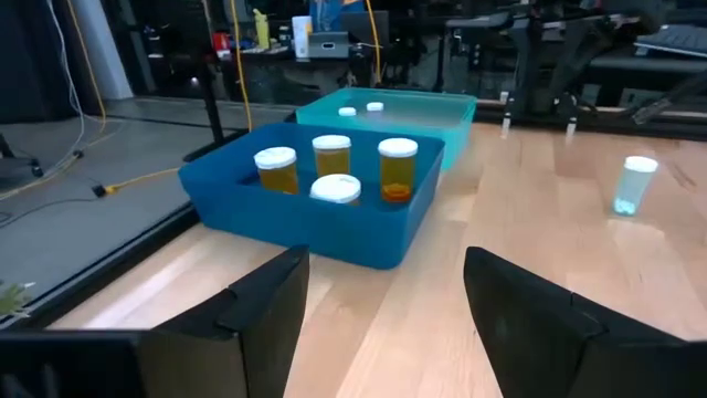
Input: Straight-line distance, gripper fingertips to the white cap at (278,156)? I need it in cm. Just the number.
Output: 30.9
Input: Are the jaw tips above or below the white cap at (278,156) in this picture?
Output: below
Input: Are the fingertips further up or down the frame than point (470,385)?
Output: up
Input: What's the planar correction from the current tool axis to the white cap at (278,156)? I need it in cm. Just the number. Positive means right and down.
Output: -9.7, 3.1
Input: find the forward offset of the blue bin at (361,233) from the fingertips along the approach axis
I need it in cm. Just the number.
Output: 18.5
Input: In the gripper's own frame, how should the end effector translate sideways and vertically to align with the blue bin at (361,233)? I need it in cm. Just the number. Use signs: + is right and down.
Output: -0.6, 7.5
